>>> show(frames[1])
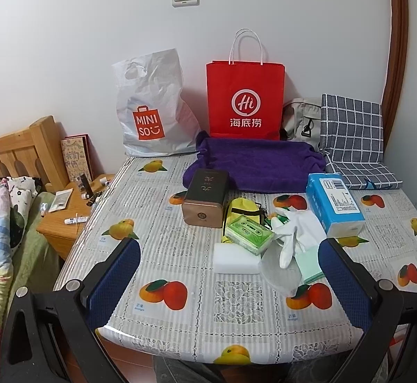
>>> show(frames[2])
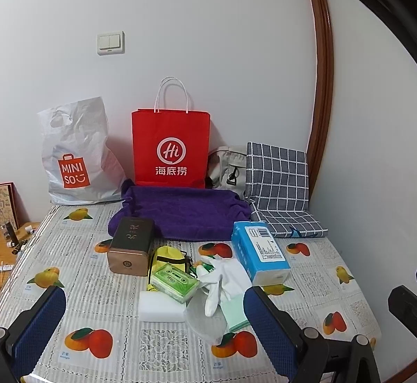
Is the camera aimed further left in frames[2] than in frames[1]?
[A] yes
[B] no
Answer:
[B] no
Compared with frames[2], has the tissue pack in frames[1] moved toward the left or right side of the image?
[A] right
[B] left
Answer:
[A] right
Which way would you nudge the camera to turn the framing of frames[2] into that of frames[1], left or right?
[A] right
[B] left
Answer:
[B] left
